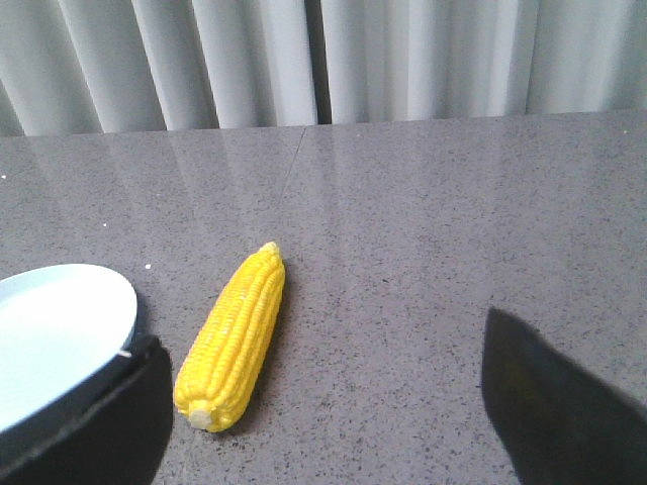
- What's the approach-axis offset to the plate seen at (x=68, y=315) from the fingertips in centimetres? Tell me briefly.
- Approximately 28.6 cm.
- Looking at the image, is the plate seen at (x=68, y=315) situated on the gripper's left or right? Tell me briefly.
- The plate seen at (x=68, y=315)? left.
- How far must you still advance to be level with the corn seen at (x=220, y=368) in centimetres? Tell me briefly.
- Close to 16.6 cm.
- For alignment with the corn seen at (x=220, y=368), would you move the gripper left or right? Answer in a sentence.
- That's left.
